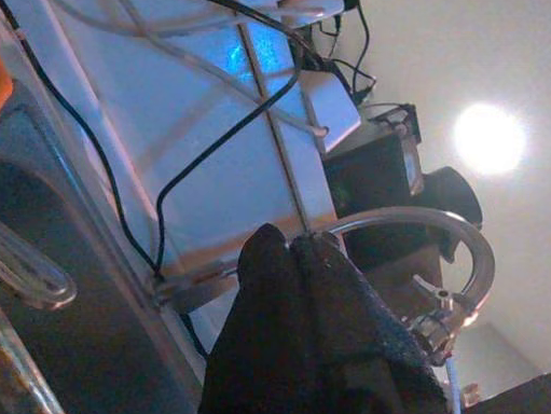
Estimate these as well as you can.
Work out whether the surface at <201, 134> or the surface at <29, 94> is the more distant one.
The surface at <201, 134>
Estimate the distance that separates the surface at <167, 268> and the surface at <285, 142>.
20 cm
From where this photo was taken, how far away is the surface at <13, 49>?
33 cm
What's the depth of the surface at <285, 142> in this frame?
47 cm
